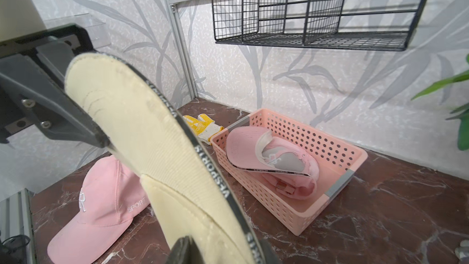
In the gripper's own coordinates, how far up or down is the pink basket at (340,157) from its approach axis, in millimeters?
The gripper should go 134 mm down.

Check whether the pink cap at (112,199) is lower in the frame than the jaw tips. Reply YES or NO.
NO.

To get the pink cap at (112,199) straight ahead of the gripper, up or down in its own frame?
It's down.

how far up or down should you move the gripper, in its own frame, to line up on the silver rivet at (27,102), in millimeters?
Go 50 mm up.

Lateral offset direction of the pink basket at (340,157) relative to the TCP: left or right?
Right, no doubt.

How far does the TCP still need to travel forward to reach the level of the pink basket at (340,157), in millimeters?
302 mm or so.

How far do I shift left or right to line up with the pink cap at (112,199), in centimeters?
About 23.7 cm left.

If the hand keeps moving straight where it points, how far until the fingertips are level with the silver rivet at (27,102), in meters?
0.069 m more.

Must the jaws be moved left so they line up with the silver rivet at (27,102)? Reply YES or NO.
YES

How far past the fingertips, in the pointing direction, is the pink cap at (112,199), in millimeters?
That'd be 240 mm.

